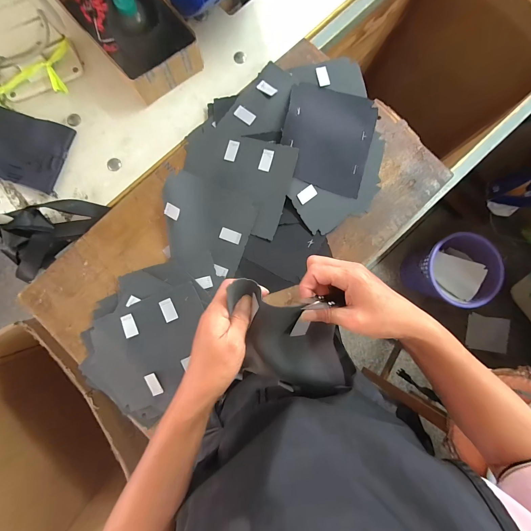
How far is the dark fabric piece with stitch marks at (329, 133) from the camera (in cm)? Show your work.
Edges: (338, 92), (314, 186)
Actual size ~ 18.0 cm
Size in the image = sqrt((338 - 314)**2 + (186 - 92)**2) = 97 px
Focal length ~ 260 px
Distance = focal length * actual size / size in the image = 260 * 18.0 / 97 = 48.2 cm
